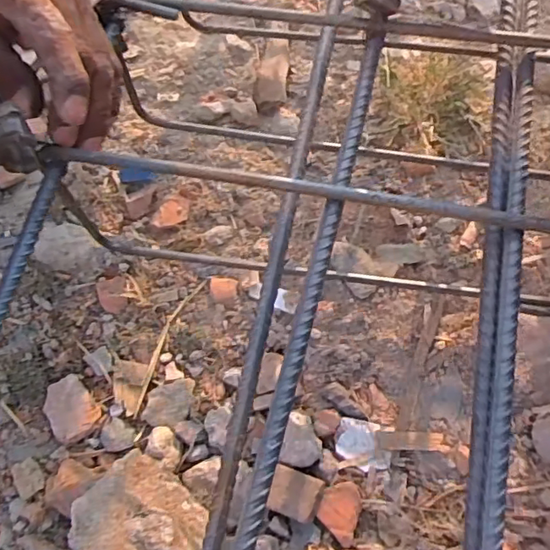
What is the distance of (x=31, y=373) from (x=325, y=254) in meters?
0.25

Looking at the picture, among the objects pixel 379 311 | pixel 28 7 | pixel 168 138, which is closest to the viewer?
pixel 28 7

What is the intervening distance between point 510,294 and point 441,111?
0.921ft

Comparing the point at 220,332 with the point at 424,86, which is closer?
the point at 220,332

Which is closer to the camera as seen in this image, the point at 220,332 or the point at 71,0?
the point at 71,0

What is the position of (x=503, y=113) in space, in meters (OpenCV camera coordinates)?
(0.127, -0.090, 0.310)

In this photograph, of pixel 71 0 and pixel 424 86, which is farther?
pixel 424 86

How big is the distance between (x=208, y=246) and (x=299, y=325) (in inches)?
7.85

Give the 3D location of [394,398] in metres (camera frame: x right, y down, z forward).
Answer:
(0.088, 0.092, 0.412)

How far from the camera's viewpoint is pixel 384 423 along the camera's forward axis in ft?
1.32

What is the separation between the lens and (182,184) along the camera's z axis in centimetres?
47.7

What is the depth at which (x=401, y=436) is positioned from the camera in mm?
398

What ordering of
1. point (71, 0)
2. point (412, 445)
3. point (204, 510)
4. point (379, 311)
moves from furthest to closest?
point (379, 311) > point (412, 445) > point (204, 510) > point (71, 0)

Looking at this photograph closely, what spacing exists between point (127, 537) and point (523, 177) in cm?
29.8

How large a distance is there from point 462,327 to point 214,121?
0.911 feet

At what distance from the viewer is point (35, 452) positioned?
1.259 feet

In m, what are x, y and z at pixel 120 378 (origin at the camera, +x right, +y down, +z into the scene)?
(-0.112, 0.075, 0.403)

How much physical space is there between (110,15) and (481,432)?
0.32m

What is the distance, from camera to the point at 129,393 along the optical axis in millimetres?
399

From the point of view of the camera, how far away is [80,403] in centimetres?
39.0

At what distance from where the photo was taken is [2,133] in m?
0.28

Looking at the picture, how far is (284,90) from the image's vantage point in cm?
50.4

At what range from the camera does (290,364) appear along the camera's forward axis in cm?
26.5
